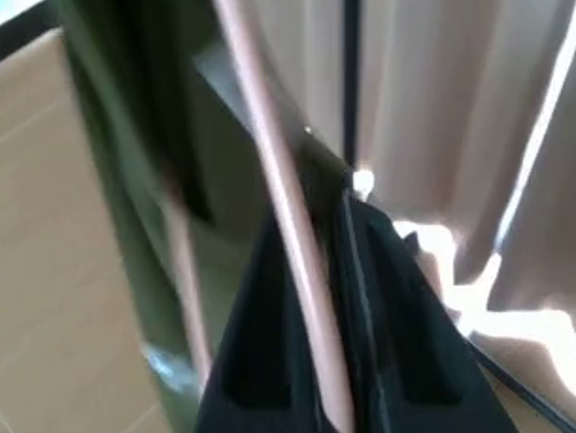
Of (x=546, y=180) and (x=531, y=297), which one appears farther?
(x=531, y=297)

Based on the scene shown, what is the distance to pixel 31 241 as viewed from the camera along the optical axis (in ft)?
4.28

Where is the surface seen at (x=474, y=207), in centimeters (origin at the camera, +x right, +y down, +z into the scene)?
(28.2, -1.3, 92.7)

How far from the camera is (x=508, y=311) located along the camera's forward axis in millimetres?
1051

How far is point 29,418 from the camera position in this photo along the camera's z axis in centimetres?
108.9

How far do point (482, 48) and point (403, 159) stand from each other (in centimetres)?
30.4

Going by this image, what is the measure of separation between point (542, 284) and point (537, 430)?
0.23 m

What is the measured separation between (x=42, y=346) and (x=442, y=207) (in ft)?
2.60

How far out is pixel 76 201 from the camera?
53.04 inches

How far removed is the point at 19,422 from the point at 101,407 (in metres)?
0.15

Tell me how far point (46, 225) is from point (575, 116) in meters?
1.07

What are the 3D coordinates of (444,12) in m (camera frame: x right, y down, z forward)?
(0.176, -0.228, 0.697)

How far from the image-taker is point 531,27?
641mm

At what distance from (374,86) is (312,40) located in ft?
0.37

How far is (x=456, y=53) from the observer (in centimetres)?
72.9

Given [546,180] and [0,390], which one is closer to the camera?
[546,180]

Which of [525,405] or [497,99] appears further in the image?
[525,405]

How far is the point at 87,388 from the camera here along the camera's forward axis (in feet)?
3.63

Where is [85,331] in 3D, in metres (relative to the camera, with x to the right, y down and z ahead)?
(-0.392, 0.224, 1.170)

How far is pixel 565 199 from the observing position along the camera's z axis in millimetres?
786

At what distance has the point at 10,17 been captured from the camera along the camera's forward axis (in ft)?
5.30
